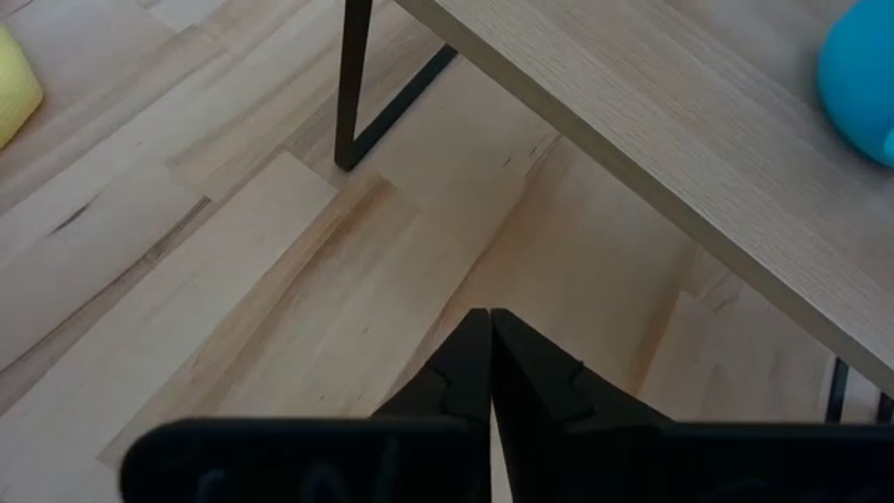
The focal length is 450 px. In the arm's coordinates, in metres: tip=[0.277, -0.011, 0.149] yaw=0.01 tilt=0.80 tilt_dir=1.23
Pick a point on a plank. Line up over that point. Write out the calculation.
Plank: pixel (81, 403)
Spot straight below the gripper: (372, 395)
Offset right in the picture ≈ -0.137 m
Offset up in the picture ≈ -0.007 m
Picture right, in the arm's axes = (cos(yaw), sin(yaw)) = (cos(0.01), sin(0.01)) = (1.000, 0.010)
Picture up, in the arm's axes = (-sin(yaw), cos(yaw)) = (-0.010, 1.000)
Move = offset right · picture right + offset up · picture up = -0.137 · (1.000, 0.010) + (-0.007) · (-0.010, 1.000) = (-0.137, -0.008) m
Goal = tip + move = (0.277, -0.011) + (-0.137, -0.008) = (0.140, -0.019) m
Distance to move = √((-0.137)² + (-0.008)²) = 0.137 m
Lined up before moving (within 0.02 m)? 0.137 ≥ 0.02, so no
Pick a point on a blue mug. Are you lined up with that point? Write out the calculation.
Blue mug: pixel (855, 71)
Spot straight below the gripper: (372, 395)
Offset right in the picture ≈ 0.158 m
Offset up in the picture ≈ 0.114 m
Picture right, in the arm's axes = (cos(yaw), sin(yaw)) = (cos(0.01), sin(0.01)) = (1.000, 0.010)
Picture up, in the arm's axes = (-sin(yaw), cos(yaw)) = (-0.010, 1.000)
Move = offset right · picture right + offset up · picture up = 0.158 · (1.000, 0.010) + 0.114 · (-0.010, 1.000) = (0.157, 0.116) m
Goal = tip + move = (0.277, -0.011) + (0.157, 0.116) = (0.434, 0.105) m
Distance to move = √(0.157² + 0.116²) = 0.195 m
Lined up (within 0.02 m)? 0.195 ≥ 0.02, so no
